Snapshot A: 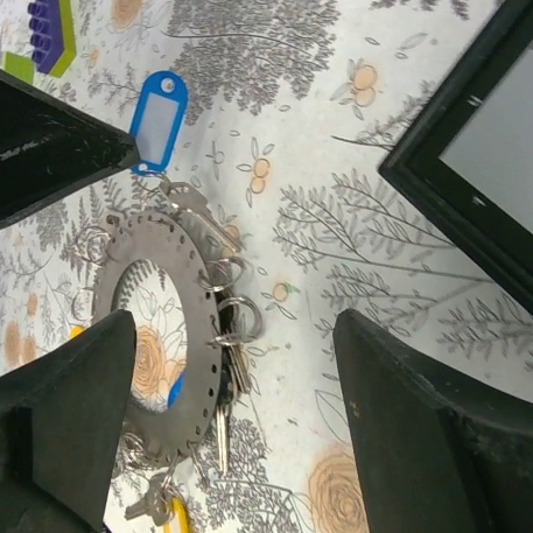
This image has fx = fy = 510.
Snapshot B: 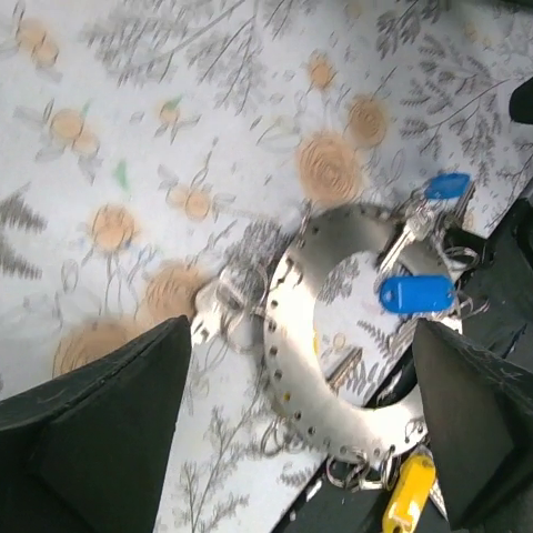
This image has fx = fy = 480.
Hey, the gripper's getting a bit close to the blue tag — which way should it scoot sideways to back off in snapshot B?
left
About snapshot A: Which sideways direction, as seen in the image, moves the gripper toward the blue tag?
left
